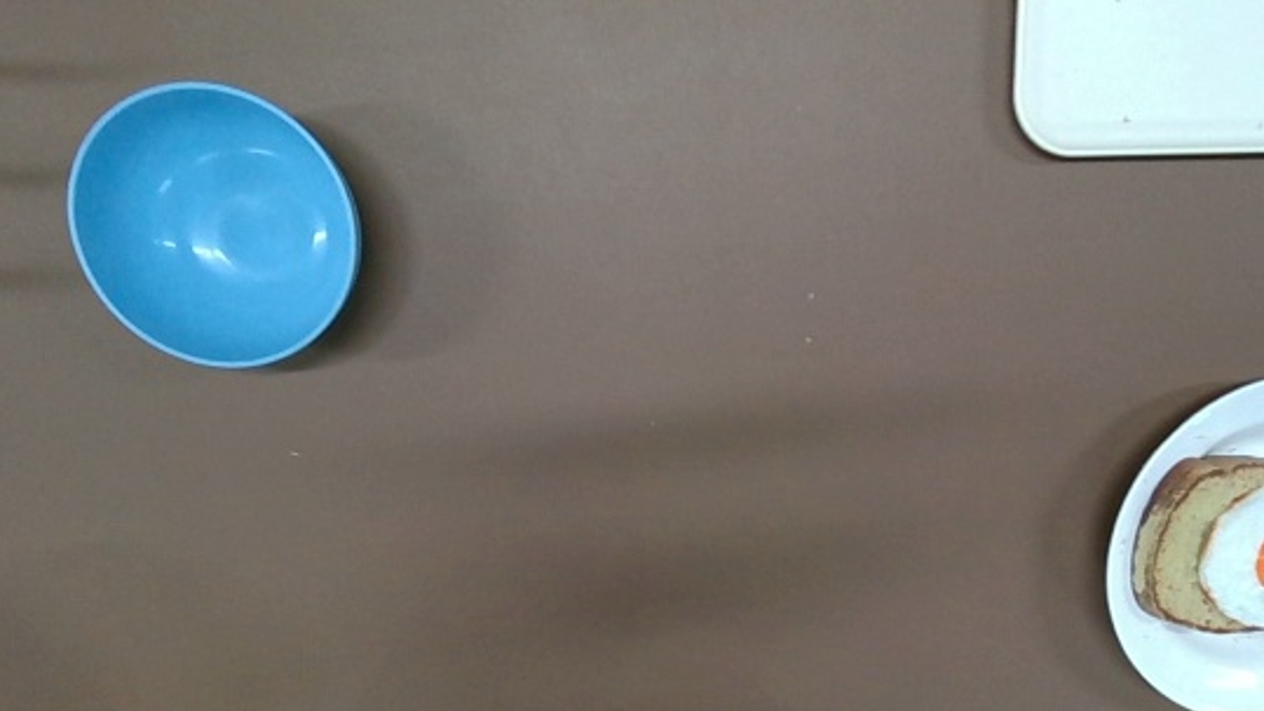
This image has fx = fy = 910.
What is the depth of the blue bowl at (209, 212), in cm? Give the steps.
Real span ≈ 13.3 cm
Opposite edges: (119, 318), (306, 131)
Span in pixels = √((306 − 119)² + (318 − 131)²) = 264 px
Distance = focal length × real span / span in pixels = 910 × 13.3 / 264 = 45.8 cm
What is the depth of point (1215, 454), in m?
0.538
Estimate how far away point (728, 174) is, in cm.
49.8
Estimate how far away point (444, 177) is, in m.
0.490
